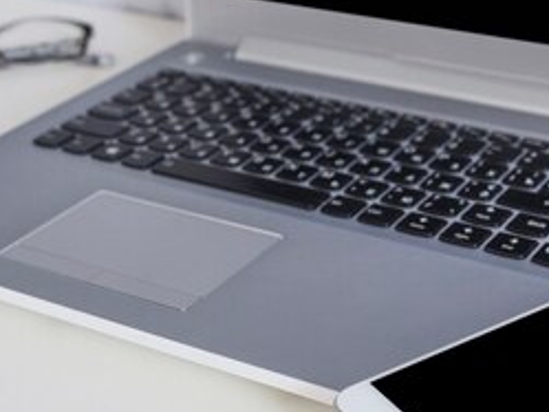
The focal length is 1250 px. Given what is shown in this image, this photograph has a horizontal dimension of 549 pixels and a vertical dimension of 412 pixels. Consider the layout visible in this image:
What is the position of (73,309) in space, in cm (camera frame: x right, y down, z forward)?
(-9, 5, 60)

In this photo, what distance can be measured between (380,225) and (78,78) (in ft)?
1.21

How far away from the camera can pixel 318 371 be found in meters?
0.53

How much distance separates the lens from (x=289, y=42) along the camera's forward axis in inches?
33.5

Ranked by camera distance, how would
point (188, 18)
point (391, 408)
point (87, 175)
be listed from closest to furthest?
point (391, 408)
point (87, 175)
point (188, 18)

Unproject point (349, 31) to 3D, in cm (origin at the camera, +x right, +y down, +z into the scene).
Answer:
(5, -11, 82)

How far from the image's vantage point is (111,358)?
593mm

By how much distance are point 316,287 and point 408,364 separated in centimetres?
9

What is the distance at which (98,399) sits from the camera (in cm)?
56

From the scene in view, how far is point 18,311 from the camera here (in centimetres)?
64

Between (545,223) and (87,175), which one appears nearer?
(545,223)

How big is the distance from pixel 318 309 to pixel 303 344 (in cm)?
3

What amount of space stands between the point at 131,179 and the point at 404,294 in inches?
8.1

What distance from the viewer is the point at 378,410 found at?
0.49m

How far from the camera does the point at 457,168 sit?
688mm

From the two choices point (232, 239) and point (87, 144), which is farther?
point (87, 144)

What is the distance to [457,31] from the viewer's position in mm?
766

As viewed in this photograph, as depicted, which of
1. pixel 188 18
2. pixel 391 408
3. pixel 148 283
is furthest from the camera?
pixel 188 18

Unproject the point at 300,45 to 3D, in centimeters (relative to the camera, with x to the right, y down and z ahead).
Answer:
(2, -11, 85)

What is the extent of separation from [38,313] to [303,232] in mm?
136

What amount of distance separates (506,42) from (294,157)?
148 mm

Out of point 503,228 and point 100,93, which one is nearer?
point 503,228

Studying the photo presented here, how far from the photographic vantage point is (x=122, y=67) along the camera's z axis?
955 mm
